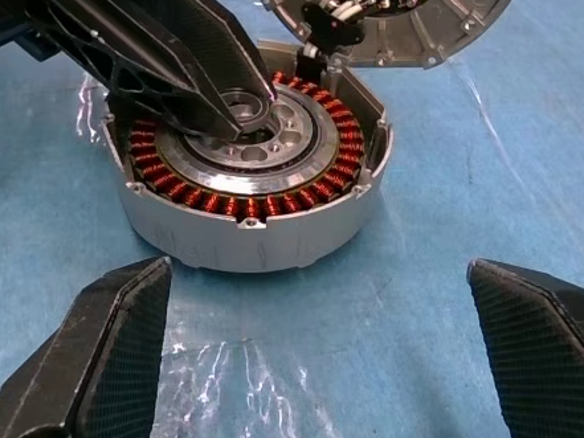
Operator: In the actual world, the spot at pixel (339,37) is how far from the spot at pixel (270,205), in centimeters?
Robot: ~7.3 centimeters.
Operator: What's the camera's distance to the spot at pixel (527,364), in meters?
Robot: ~0.085 meters.
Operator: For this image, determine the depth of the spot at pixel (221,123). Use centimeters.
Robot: ~15.4 centimeters.
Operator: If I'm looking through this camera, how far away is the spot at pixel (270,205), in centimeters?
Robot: ~15.2 centimeters.
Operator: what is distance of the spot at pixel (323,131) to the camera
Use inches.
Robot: ~6.9 inches.
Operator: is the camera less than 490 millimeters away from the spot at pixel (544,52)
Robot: Yep.
